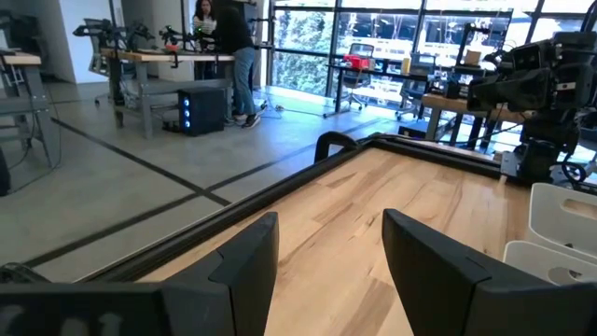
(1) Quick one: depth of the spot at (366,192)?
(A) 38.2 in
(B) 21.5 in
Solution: (B)
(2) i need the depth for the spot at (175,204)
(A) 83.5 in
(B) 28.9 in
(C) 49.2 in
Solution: (A)
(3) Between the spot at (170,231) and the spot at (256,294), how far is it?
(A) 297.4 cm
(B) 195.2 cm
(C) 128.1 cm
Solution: (B)
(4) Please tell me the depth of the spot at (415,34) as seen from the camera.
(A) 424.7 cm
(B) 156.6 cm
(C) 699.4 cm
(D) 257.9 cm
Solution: (A)
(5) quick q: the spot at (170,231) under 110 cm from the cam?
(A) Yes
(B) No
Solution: (B)
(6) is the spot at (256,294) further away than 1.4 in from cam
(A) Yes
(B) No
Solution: (A)
